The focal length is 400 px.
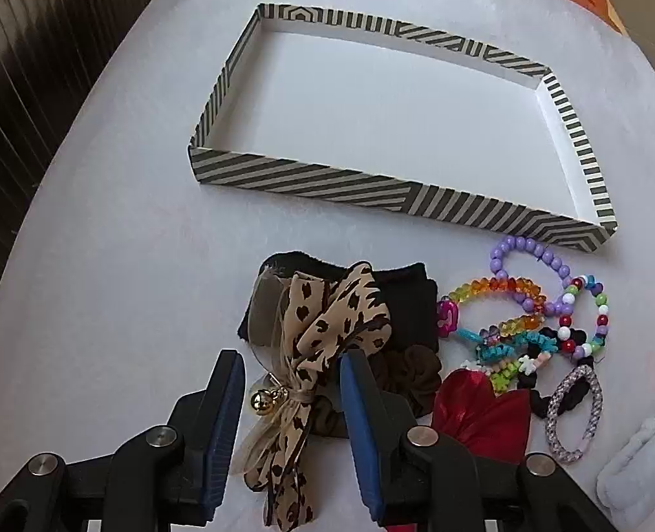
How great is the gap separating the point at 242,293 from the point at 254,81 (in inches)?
8.01

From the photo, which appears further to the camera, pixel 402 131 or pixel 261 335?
pixel 402 131

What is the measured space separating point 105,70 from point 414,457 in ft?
1.342

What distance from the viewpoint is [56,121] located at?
0.385m

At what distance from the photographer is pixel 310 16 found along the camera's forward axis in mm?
352

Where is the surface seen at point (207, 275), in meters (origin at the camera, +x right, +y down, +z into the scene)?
(-0.073, 0.006, 0.236)

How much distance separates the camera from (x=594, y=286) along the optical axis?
0.263 m

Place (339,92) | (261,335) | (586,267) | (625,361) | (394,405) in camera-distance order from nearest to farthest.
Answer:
1. (394,405)
2. (261,335)
3. (625,361)
4. (586,267)
5. (339,92)

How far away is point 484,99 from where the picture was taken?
35.7 centimetres

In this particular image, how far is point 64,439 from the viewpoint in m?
0.176

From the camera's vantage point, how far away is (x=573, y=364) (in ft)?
0.775

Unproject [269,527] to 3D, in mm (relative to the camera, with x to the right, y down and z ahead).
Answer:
(-28, 138, 175)

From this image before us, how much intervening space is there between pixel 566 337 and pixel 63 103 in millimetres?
575

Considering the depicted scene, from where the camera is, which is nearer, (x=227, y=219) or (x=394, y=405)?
(x=394, y=405)

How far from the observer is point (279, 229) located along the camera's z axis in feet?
0.841

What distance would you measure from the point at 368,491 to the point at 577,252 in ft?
0.963

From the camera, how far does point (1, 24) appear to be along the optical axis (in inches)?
9.29

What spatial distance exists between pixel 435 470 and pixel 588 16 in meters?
0.678

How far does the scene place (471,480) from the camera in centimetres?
6.4

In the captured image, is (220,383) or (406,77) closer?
(220,383)

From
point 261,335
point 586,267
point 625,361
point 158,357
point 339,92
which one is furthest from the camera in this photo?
point 339,92

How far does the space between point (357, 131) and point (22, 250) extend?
273mm

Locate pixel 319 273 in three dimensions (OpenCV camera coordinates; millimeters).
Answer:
(-4, 4, 209)
